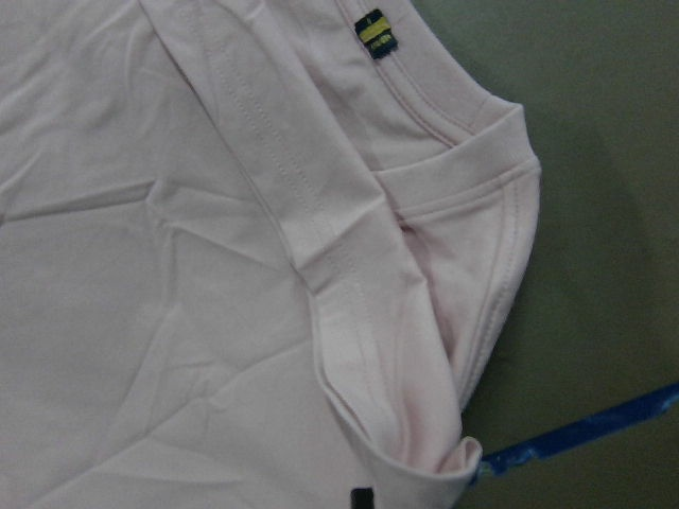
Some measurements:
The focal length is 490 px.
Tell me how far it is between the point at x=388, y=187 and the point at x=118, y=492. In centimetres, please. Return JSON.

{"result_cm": 18.3}

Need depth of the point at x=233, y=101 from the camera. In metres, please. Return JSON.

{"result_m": 0.203}

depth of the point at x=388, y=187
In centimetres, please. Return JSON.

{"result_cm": 19.7}

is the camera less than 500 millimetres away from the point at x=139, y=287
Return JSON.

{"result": true}

